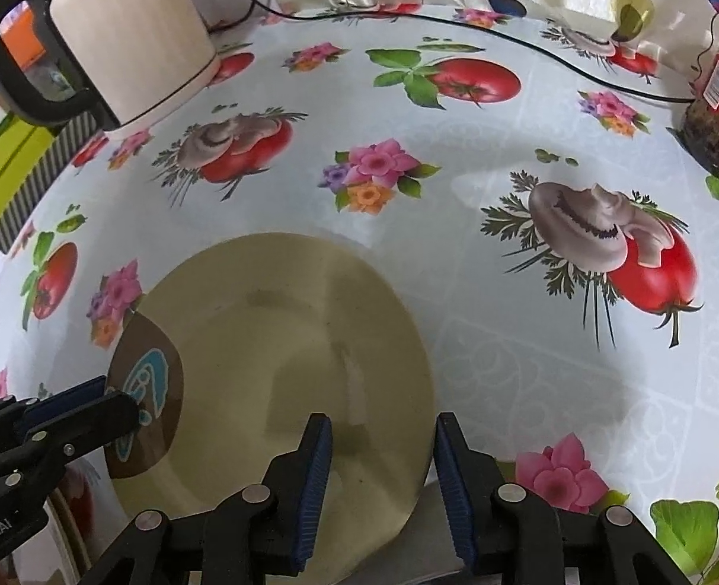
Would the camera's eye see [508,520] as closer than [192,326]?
Yes

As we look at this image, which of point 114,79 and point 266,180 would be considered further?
point 114,79

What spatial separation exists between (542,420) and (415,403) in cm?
5.2

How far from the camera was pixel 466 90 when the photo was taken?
212 millimetres

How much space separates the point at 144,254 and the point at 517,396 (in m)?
0.21

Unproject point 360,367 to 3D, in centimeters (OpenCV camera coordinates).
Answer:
(0.0, 2.6, 12.6)

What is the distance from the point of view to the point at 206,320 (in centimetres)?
15.0

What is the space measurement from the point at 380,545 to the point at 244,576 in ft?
0.21

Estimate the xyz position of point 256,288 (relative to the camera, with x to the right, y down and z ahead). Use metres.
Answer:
(-0.043, -0.002, 0.148)

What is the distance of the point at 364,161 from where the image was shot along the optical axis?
192 millimetres

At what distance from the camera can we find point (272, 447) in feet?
0.41

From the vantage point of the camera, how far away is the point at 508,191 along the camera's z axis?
168 mm

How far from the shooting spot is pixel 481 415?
124 mm

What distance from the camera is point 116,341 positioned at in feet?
0.57

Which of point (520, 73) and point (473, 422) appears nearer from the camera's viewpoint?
point (473, 422)

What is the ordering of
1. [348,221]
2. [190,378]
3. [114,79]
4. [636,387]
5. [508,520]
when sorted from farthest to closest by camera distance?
[114,79], [348,221], [190,378], [636,387], [508,520]

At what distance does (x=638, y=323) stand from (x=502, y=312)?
65mm

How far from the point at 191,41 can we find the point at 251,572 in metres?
0.38

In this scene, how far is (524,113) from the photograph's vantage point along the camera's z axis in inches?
7.65

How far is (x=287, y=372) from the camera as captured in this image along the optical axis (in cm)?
13.6

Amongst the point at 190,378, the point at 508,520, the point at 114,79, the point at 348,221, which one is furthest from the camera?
the point at 114,79

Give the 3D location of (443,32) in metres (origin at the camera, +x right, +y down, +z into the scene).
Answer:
(0.071, -0.237, 0.262)

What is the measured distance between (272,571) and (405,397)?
2.78 inches
